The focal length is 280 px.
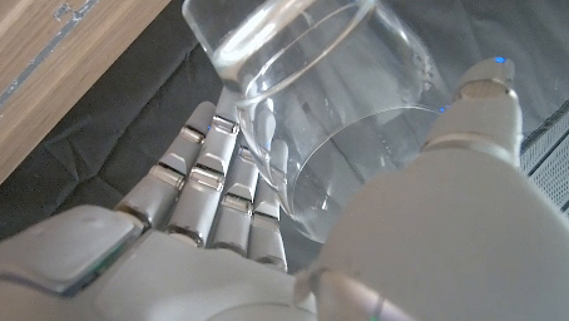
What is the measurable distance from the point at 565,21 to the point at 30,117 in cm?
113.7

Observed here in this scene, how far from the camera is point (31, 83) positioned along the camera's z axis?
0.808 feet

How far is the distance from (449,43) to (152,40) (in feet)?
2.108

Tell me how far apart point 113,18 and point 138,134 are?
8.93 inches

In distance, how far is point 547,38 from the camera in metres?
0.804

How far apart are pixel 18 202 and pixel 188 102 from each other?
0.348 meters

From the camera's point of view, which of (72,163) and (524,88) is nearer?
(72,163)

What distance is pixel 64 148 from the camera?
452 mm

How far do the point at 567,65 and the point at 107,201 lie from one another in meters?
1.160

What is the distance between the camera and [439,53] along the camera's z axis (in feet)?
2.314

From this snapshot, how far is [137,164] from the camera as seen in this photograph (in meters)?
0.504

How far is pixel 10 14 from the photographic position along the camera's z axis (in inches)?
6.16

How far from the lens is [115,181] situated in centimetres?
49.5

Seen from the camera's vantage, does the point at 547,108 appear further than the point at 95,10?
Yes

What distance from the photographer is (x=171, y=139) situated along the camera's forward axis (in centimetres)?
52.0

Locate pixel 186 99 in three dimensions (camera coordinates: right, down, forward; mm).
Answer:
(-187, -104, 516)

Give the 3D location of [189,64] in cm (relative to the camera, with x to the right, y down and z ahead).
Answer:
(-17.5, -16.0, 50.6)

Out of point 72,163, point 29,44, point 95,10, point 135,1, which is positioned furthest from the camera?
point 72,163

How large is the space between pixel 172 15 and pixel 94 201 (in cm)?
34.5

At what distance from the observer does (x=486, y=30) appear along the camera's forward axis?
0.738 meters

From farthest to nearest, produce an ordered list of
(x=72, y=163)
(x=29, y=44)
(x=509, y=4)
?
(x=509, y=4) > (x=72, y=163) > (x=29, y=44)

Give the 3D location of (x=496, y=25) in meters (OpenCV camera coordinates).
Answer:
(0.484, -0.283, 0.745)

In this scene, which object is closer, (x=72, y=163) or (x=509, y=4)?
(x=72, y=163)
